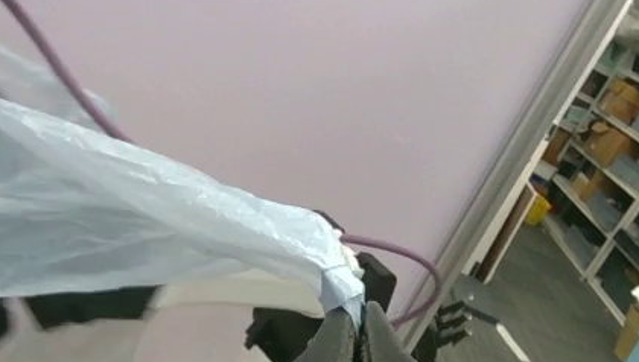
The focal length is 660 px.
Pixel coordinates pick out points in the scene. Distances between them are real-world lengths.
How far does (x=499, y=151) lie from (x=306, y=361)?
707 mm

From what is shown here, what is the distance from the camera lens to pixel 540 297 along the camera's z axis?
166.41 inches

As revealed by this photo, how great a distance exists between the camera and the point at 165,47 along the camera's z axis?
71.8cm

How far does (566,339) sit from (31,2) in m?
3.740

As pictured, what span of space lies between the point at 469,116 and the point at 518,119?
2.31 inches

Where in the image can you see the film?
(9,193)

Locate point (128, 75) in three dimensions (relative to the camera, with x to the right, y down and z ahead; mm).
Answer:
(-203, -112, 727)

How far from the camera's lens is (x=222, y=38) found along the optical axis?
71.7 centimetres

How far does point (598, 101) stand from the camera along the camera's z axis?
5.731m

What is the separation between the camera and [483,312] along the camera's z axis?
3506 mm

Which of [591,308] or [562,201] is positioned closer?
[591,308]

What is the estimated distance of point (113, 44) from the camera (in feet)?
2.351

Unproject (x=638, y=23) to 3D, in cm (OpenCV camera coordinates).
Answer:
(266.1, -130.9, 539.5)

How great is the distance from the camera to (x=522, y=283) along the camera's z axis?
4.272 m

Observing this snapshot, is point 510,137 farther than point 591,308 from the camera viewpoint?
No

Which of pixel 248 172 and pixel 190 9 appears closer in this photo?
pixel 190 9

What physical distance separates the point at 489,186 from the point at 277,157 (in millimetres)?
254

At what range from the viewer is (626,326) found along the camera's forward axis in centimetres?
390.1
